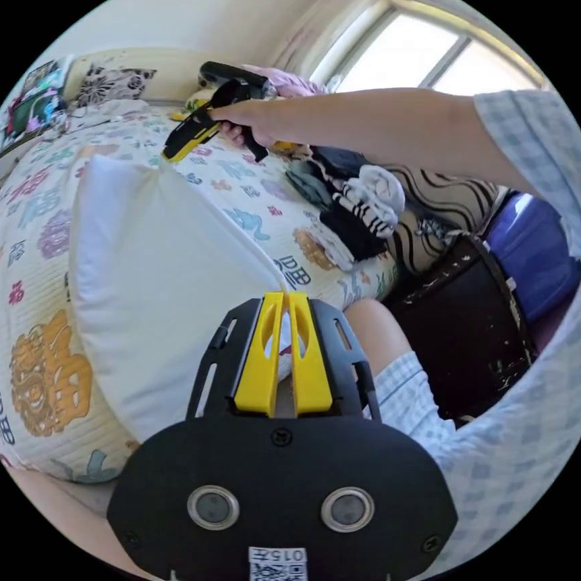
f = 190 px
Camera-to-point <303, 382> range? Write numbers in words.
Answer:
sixty-eight millimetres
What depth does the camera see point <414, 370> at? Write numbers in words.
Answer:
three hundred thirteen millimetres
How far off is point <402, 233> from whoever took this picture? Write numbers in words.
Answer:
eight hundred seventy-eight millimetres
Compute the depth of point <407, 192> in camera coordinates. Write numbers in words.
Answer:
eight hundred twenty-one millimetres
What's the distance between point <321, 206> and point <402, 233>? Write numbers in words.
Answer:
four hundred fifty-eight millimetres
For the log: distance between point <414, 370> and point <431, 200>? Write numbers in words.
Answer:
eight hundred ninety-eight millimetres
